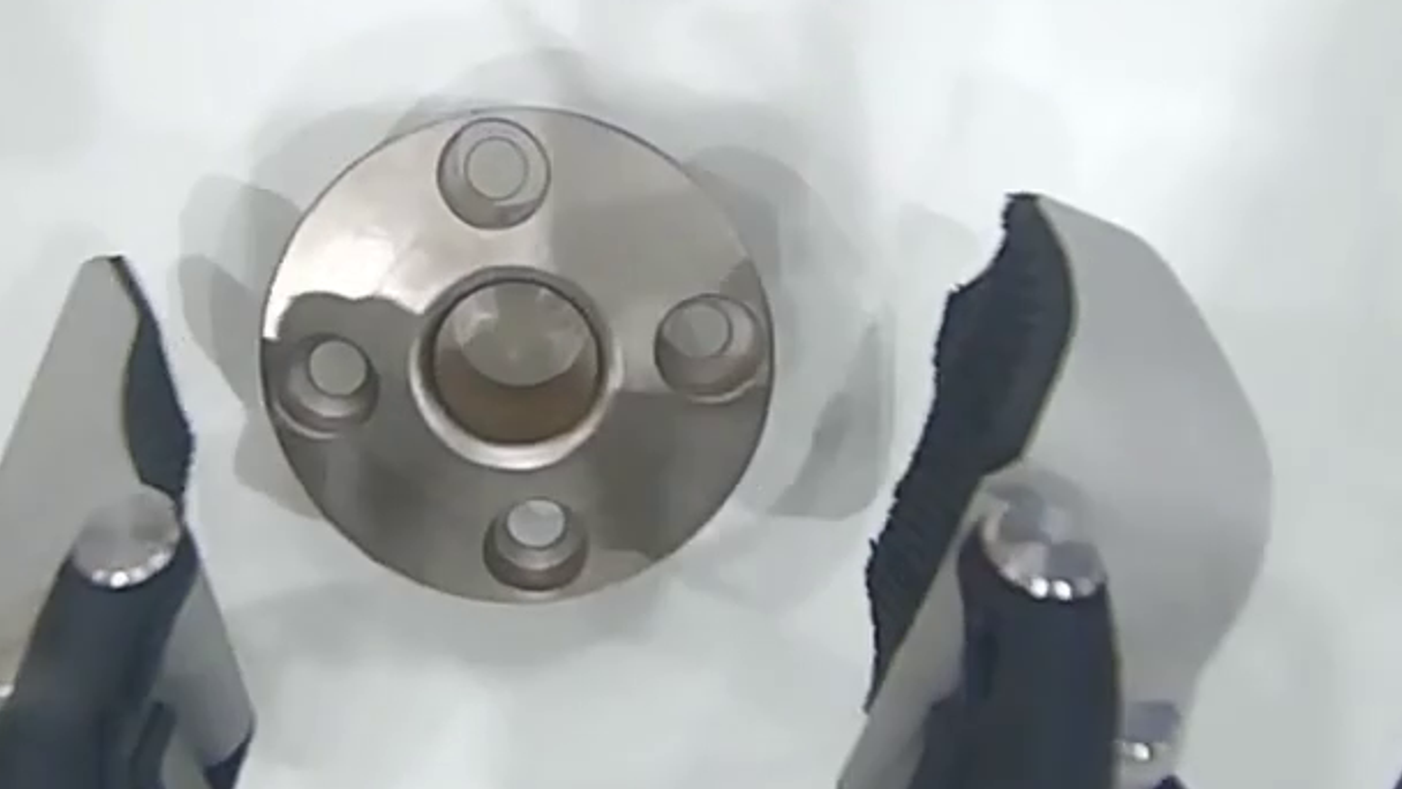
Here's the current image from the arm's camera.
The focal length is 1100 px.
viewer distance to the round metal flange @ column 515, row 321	117 millimetres
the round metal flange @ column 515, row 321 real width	53 millimetres
